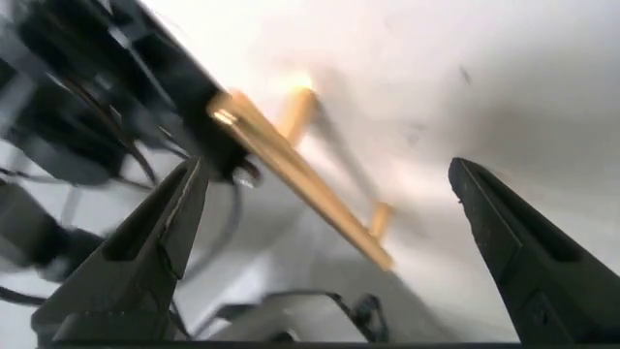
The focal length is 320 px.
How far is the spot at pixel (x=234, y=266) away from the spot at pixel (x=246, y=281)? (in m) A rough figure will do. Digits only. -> 0.07
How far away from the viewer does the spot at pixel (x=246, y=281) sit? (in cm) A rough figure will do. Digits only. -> 98
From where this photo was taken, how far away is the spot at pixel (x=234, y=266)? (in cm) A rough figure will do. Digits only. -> 96
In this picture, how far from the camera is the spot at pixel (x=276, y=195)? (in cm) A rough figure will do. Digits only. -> 88
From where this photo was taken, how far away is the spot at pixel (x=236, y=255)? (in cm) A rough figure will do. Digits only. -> 93
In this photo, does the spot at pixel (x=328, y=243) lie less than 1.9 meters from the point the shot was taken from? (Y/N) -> Y
